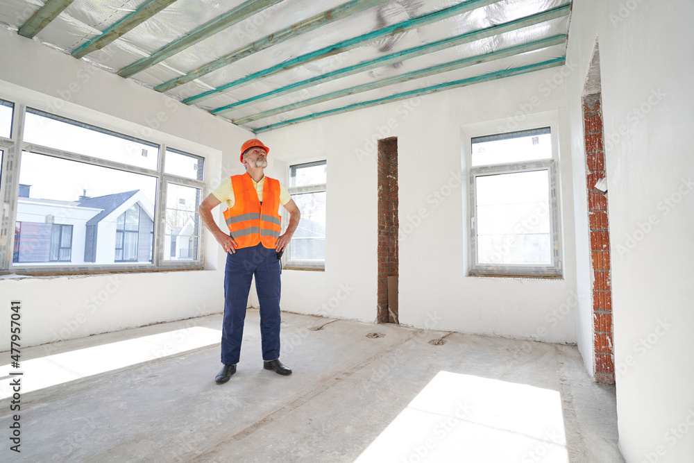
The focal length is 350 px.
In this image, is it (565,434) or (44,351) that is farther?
(44,351)

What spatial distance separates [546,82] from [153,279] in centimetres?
504

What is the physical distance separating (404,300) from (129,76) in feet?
13.7

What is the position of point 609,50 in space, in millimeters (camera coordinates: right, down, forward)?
(1229, -848, 1630)

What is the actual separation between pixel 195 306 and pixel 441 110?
413 cm

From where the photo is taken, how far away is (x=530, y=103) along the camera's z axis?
3750 millimetres

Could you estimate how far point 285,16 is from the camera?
3.02 metres

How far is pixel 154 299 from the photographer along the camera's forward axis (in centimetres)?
431

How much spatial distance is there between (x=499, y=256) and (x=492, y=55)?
2.14 meters

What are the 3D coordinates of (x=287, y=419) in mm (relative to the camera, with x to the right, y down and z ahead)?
(-329, 1044, 1933)

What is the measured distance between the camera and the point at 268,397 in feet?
7.29

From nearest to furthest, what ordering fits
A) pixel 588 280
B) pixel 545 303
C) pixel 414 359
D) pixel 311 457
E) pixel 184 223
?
pixel 311 457 → pixel 588 280 → pixel 414 359 → pixel 545 303 → pixel 184 223

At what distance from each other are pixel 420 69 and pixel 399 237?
6.43 ft

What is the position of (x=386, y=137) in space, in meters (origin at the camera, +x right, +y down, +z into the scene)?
(0.52, -1.25, 4.63)

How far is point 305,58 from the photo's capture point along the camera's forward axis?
3600mm

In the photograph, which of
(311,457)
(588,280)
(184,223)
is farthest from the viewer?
(184,223)

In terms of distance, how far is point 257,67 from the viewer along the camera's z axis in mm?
3883

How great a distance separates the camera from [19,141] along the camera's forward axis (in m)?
3.42

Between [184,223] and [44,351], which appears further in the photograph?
[184,223]

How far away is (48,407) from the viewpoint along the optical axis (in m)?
2.05

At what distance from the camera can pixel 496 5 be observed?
2867mm

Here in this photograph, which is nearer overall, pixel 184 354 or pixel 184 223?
pixel 184 354

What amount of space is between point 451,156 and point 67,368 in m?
4.18
